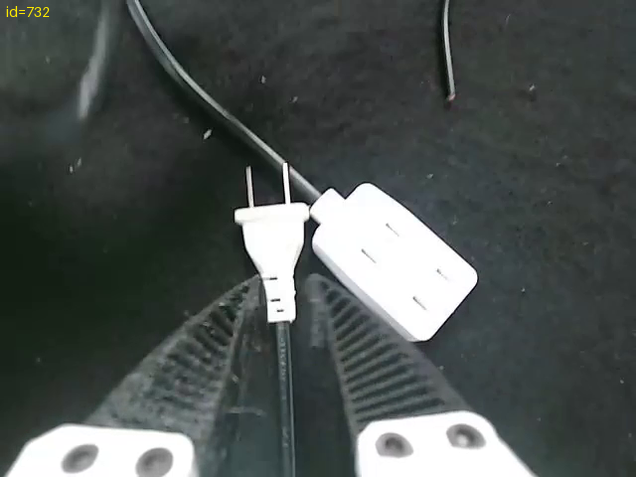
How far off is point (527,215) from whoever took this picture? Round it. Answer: Maybe 7 inches.
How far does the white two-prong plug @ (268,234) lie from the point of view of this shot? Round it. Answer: 6 inches or so.
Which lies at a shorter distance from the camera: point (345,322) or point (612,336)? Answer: Pretty sure it's point (345,322).
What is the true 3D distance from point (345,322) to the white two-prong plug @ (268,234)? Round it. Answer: I get 2 inches.
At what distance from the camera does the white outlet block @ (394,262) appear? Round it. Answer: Maybe 6 inches.
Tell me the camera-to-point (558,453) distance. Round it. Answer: Estimated at 6 inches.
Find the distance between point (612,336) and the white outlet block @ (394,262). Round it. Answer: Around 3 inches.
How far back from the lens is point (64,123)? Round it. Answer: I'd estimate 6 inches.
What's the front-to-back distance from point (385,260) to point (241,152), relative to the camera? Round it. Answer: My estimate is 1 inch.
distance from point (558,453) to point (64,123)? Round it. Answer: Roughly 8 inches.
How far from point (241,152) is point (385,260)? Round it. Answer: Approximately 3 inches.
